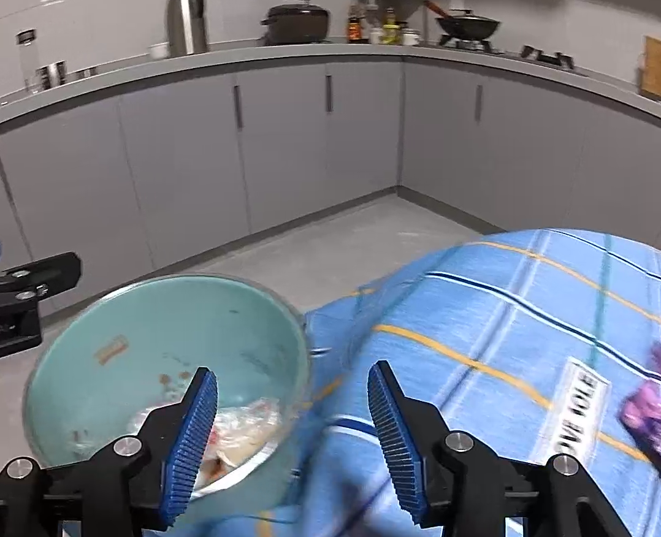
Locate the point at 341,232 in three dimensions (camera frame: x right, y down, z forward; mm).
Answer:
(47, -157, 1634)

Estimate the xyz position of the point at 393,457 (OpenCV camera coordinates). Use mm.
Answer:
(17, 47, 86)

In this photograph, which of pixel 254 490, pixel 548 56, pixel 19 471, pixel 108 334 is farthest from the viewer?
pixel 548 56

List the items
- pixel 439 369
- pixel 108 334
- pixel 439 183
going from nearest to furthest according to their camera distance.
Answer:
pixel 439 369
pixel 108 334
pixel 439 183

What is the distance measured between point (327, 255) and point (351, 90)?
0.693 metres

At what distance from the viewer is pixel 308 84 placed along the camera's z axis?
130.3 centimetres

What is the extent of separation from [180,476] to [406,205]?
1865mm

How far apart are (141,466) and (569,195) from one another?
1514mm

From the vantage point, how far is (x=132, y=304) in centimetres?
31.5

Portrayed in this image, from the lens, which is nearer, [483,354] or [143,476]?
[143,476]

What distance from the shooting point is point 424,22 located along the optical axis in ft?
6.204

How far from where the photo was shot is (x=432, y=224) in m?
1.709

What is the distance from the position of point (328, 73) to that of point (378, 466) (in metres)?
1.450

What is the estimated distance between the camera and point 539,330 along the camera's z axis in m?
0.246

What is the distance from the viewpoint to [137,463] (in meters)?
0.064

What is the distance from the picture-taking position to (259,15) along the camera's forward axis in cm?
156.2

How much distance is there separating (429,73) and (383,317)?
1546mm

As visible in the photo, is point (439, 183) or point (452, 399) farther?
point (439, 183)

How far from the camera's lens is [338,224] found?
1.690 meters

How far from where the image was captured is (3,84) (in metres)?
0.954

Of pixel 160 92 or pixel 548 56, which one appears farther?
pixel 548 56

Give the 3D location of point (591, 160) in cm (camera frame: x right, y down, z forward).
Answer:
(94.1, -38.2, 107.7)

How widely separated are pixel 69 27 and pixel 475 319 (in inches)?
68.34
